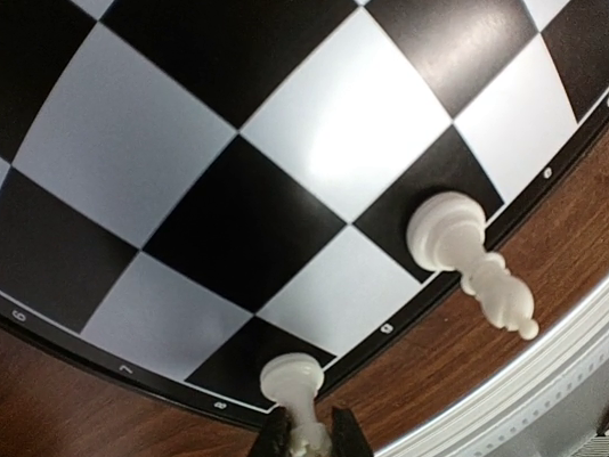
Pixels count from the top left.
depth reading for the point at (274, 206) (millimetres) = 76
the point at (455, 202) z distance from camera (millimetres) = 81
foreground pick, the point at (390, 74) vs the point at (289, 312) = point at (390, 74)
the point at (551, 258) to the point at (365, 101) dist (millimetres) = 121
